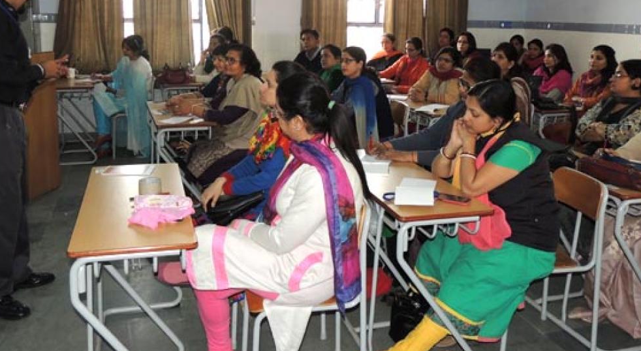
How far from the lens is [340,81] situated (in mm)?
5465

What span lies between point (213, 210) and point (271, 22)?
5.73 metres

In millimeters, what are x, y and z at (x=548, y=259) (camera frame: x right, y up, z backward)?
(906, -336, -2530)

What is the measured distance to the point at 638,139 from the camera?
343 cm

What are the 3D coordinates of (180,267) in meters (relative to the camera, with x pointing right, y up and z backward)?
(-0.54, -0.36, -2.50)

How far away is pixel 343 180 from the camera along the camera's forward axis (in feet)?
7.00

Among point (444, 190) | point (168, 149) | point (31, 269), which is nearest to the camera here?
point (444, 190)

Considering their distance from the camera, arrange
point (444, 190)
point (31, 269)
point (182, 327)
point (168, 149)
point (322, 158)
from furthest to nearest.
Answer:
point (168, 149)
point (31, 269)
point (182, 327)
point (444, 190)
point (322, 158)

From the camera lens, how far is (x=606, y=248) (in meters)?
3.11

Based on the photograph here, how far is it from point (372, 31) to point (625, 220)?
594 cm

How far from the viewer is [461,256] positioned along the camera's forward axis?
2617 mm

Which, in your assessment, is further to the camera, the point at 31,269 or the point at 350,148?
the point at 31,269

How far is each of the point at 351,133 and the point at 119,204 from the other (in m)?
0.86

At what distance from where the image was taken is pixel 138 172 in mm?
2733

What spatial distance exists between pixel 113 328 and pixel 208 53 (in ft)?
14.6

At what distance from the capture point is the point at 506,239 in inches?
99.1

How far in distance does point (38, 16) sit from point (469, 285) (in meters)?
6.33

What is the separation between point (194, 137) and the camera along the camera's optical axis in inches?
212

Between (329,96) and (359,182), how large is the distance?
34 centimetres

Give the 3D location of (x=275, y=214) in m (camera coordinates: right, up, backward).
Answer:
(-0.17, -0.14, -2.33)

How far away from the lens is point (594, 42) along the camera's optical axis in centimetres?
734

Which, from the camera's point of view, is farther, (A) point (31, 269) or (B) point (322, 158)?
(A) point (31, 269)
